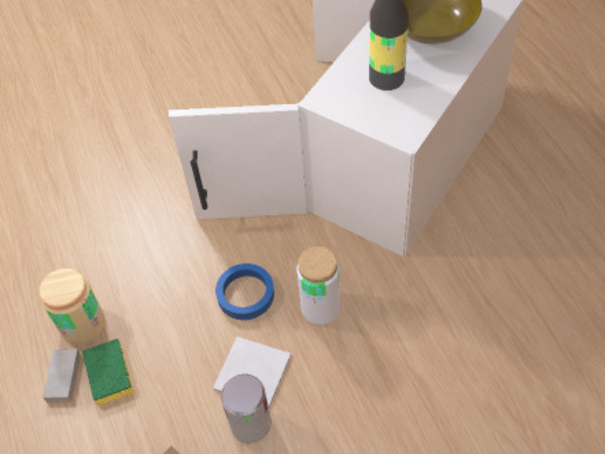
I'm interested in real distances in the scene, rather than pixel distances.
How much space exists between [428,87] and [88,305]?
26.03 inches

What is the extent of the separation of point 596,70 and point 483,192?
426 mm

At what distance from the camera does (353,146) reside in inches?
52.88

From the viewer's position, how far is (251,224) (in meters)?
1.57

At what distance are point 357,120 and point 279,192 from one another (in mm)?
262

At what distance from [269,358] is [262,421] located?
5.61 inches

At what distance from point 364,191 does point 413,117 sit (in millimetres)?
172

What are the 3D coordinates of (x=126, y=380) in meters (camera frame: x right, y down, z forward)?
(-0.284, 0.249, 1.381)

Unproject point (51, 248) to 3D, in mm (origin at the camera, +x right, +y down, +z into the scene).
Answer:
(-462, 40, 1567)

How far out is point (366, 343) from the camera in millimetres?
1421

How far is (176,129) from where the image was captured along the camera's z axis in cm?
137.2

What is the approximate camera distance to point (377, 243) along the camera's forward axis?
1.53m

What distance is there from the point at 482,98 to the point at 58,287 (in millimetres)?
810

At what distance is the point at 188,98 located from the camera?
5.796 ft

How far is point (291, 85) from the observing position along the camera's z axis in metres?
1.77

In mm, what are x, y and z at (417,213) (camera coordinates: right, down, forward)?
(203, -24, 1456)

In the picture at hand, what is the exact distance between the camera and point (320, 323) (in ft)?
4.71

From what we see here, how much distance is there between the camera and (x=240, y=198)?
5.025 ft
